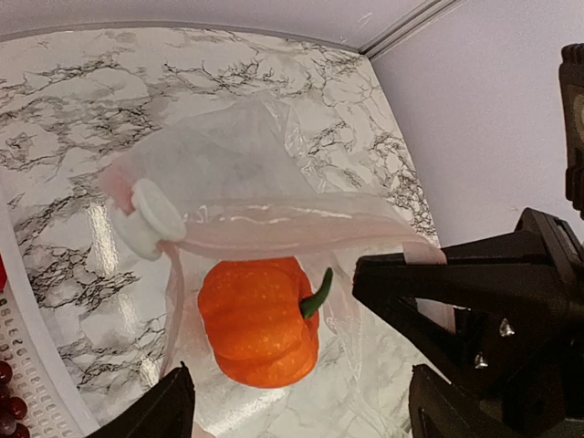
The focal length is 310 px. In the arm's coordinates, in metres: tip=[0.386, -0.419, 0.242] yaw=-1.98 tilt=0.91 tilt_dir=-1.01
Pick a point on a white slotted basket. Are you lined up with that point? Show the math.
White slotted basket: pixel (59, 414)
Where the gripper would land if lowered straight down: (235, 363)
Error right in the picture ≈ -0.110 m
Error up in the picture ≈ -0.089 m
Picture right, in the arm's axes = (cos(yaw), sin(yaw)) = (cos(-1.98), sin(-1.98)) = (-0.398, -0.917)
Picture up, in the arm's axes = (-sin(yaw), cos(yaw)) = (0.917, -0.398)
Move = error right · picture right + error up · picture up = -0.110 · (-0.398, -0.917) + (-0.089) · (0.917, -0.398) = (-0.038, 0.136) m
New position = tip + move = (0.386, -0.419) + (-0.038, 0.136) = (0.348, -0.283) m
Length of the move = √((-0.038)² + 0.136²) = 0.141 m
Lined up (within 0.02 m)? 0.141 ≥ 0.02, so no
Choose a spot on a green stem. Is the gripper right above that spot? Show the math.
Green stem: pixel (308, 305)
Where the gripper would land if lowered straight down: (235, 363)
Error right in the picture ≈ 0.033 m
Error up in the picture ≈ 0.029 m
Picture right, in the arm's axes = (cos(yaw), sin(yaw)) = (cos(-1.98), sin(-1.98)) = (-0.398, -0.917)
Picture up, in the arm's axes = (-sin(yaw), cos(yaw)) = (0.917, -0.398)
Move = error right · picture right + error up · picture up = 0.033 · (-0.398, -0.917) + 0.029 · (0.917, -0.398) = (0.013, -0.042) m
New position = tip + move = (0.386, -0.419) + (0.013, -0.042) = (0.399, -0.461) m
Length of the move = √(0.013² + (-0.042)²) = 0.044 m
Lined up (within 0.02 m)? 0.044 ≥ 0.02, so no
